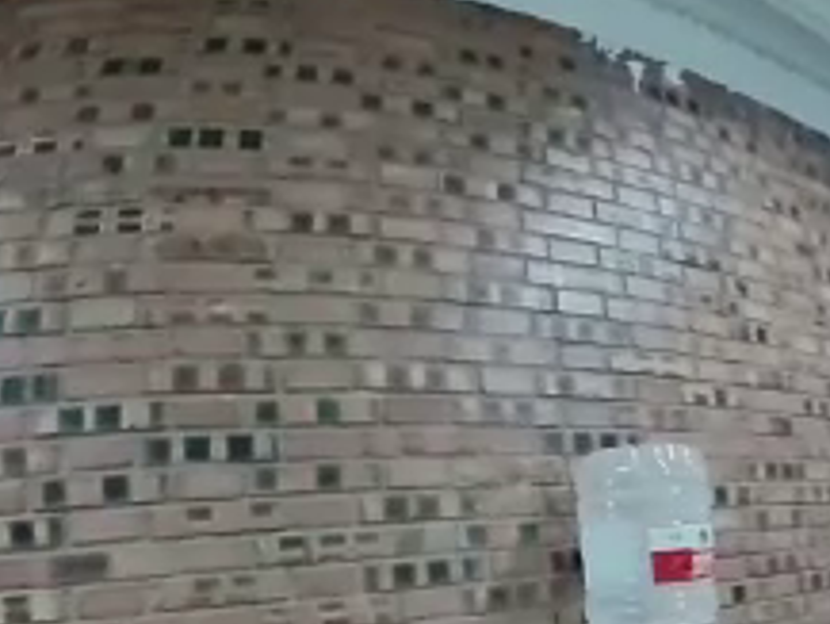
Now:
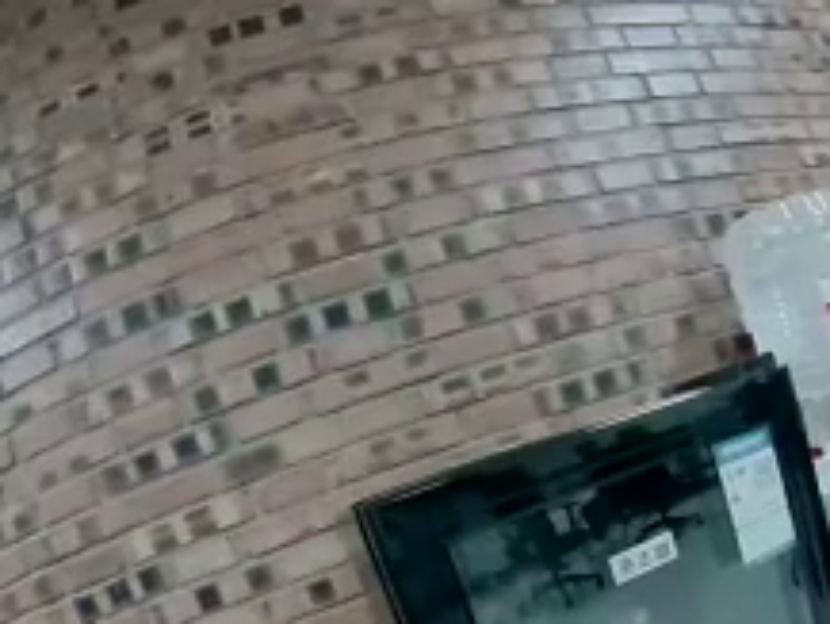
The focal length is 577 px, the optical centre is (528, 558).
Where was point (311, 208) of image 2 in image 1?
[205, 338]
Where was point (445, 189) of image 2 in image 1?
[335, 354]
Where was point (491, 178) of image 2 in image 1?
[382, 354]
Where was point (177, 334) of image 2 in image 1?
[45, 421]
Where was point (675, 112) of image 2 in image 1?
[573, 330]
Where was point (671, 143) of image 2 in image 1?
[561, 359]
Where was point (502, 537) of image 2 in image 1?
moved
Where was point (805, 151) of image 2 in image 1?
[686, 388]
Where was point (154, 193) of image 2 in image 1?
[68, 274]
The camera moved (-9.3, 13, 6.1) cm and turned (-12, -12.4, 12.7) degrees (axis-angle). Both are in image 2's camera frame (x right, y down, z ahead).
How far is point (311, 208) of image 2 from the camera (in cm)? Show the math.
In image 1: (205, 338)
Lens distortion: too large to triangulate
Estimated depth ≈ 86.1 cm
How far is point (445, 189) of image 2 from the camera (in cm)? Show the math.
In image 1: (335, 354)
Lens distortion: too large to triangulate
Estimated depth ≈ 90.6 cm
